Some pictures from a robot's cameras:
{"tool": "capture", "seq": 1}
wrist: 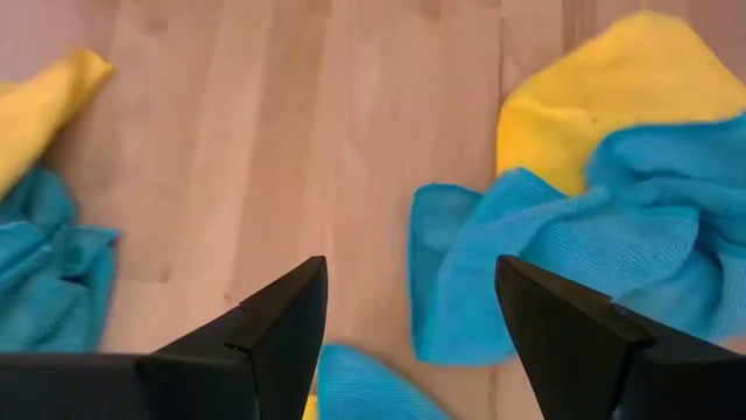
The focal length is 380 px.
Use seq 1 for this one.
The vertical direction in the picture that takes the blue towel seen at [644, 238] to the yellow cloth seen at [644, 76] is up.
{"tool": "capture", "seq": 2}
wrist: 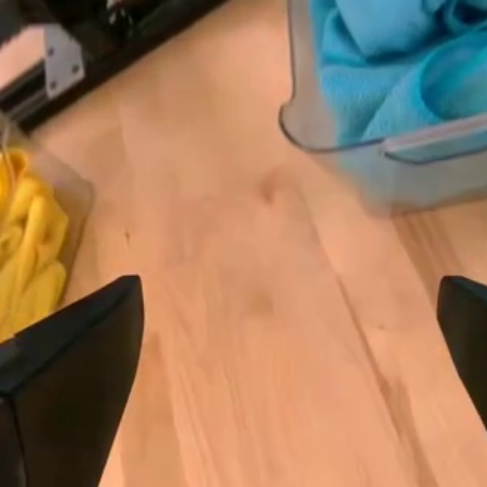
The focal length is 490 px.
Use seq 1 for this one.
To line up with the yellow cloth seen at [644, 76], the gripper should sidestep right.
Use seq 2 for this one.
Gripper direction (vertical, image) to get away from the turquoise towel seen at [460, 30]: down.
